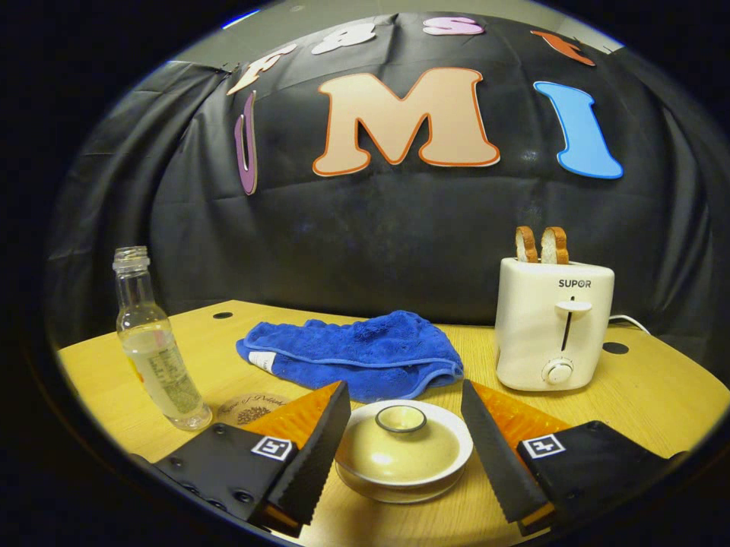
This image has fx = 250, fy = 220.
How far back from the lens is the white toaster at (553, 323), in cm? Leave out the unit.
18.1
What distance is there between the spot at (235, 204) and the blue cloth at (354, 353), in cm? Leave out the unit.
59.6
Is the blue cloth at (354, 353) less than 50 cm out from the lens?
yep
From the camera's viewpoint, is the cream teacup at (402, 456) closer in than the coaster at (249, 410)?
yep
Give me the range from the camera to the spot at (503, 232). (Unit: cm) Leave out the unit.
38.4
